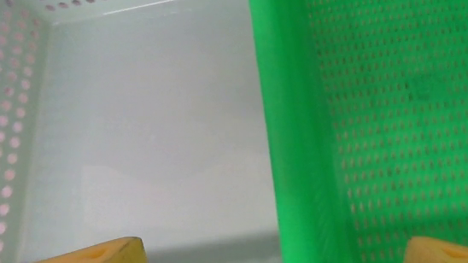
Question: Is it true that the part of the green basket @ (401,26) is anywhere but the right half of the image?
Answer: no

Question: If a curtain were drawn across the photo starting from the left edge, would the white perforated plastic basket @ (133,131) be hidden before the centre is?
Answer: yes

